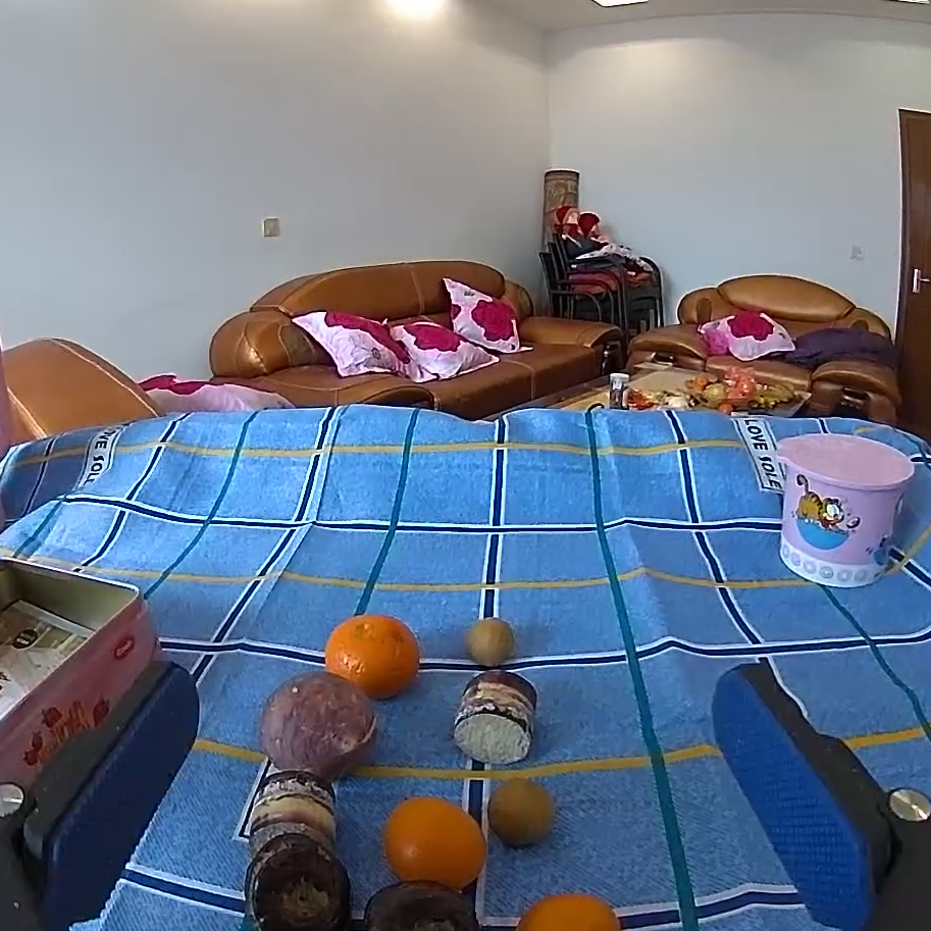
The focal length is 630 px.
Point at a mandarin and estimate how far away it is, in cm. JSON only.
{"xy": [373, 652], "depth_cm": 29.0}
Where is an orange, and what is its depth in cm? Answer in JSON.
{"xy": [434, 842], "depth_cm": 18.9}
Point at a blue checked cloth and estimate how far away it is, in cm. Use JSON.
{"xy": [752, 600], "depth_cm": 36.4}
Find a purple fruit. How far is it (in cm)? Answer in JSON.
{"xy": [318, 721], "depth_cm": 23.1}
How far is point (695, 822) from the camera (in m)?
0.208
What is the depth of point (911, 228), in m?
2.898
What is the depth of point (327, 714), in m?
0.234
